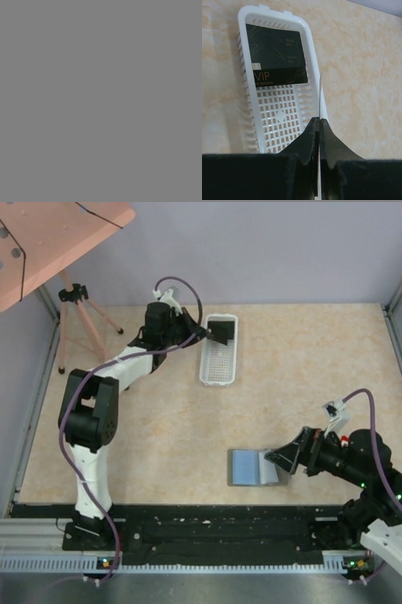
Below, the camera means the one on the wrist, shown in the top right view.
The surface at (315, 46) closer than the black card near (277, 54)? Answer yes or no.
no

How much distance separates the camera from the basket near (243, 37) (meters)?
The depth is 0.210 meters.

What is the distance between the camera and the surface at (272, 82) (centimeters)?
It's 24.0 centimeters away.

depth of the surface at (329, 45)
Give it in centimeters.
That's 35.1 centimeters.

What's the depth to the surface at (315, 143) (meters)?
Around 0.091 meters.

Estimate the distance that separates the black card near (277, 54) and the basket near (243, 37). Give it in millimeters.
Straight line: 51 millimeters.

